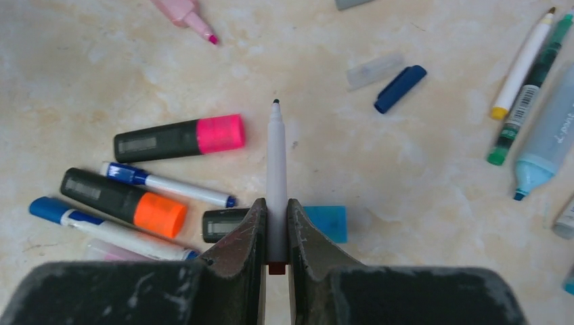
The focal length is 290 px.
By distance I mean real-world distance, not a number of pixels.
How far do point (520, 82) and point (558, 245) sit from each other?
11.4 centimetres

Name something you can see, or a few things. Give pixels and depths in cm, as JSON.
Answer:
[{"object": "beige marbled table", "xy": [392, 189], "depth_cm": 21.3}, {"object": "thin white uncapped pen", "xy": [276, 156], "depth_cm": 13.8}]

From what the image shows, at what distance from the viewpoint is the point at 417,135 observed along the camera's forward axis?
0.214 metres

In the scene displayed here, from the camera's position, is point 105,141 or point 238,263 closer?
point 238,263

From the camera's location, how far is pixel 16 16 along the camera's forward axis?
0.867 feet

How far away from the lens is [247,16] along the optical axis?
237 mm

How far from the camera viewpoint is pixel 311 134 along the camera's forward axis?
8.78 inches

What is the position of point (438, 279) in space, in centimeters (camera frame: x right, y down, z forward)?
(1.8, 1.3, 3.4)

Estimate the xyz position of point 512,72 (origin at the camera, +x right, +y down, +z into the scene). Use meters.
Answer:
(0.159, -0.065, 0.203)

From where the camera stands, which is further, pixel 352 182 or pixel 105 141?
pixel 105 141

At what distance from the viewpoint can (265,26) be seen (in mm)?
235

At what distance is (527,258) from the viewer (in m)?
0.198

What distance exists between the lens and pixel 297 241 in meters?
0.090

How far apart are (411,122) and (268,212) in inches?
5.62

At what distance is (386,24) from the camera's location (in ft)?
0.732

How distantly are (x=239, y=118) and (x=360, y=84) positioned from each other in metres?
0.094

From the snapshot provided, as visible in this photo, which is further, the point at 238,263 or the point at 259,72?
the point at 259,72

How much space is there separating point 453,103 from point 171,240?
0.778ft
